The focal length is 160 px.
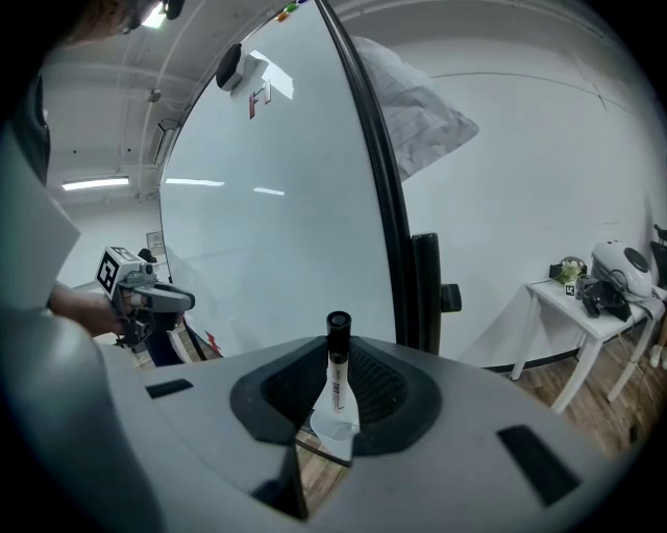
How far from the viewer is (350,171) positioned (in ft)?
0.442

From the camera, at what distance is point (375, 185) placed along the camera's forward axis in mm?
126

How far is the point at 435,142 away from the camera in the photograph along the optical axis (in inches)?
4.69

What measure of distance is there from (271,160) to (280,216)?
75 mm

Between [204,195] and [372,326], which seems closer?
[372,326]

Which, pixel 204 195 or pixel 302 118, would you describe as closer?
pixel 302 118

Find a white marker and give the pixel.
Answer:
(336, 376)

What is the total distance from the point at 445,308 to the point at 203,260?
1.570 ft

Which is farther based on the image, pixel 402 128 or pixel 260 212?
pixel 260 212

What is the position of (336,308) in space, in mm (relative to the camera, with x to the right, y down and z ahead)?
(-1, 52, 175)

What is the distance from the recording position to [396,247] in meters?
0.126

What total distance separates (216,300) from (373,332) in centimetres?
39.0

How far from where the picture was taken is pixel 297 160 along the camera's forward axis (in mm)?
156

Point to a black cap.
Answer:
(339,326)

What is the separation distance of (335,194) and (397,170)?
6.2cm

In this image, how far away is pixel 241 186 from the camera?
0.207m

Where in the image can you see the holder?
(331,426)

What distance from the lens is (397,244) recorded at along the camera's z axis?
4.93 inches

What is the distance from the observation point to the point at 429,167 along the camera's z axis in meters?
0.134

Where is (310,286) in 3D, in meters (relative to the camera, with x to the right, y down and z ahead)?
(-0.032, 0.029, 0.185)
